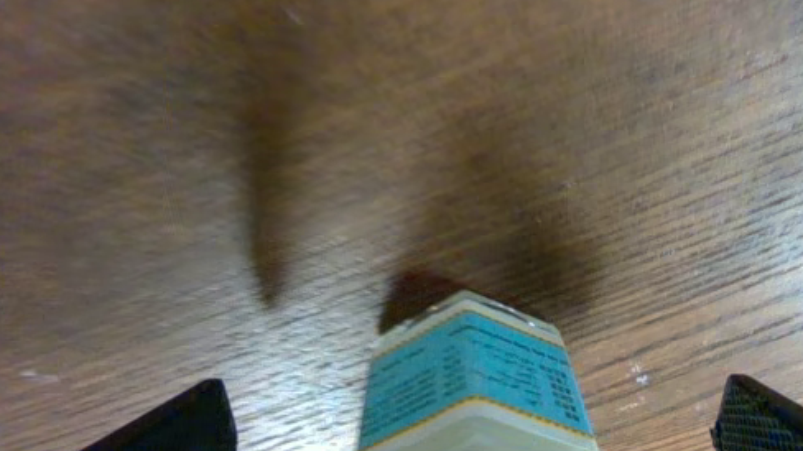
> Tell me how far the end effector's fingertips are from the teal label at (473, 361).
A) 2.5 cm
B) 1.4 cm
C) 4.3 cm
B
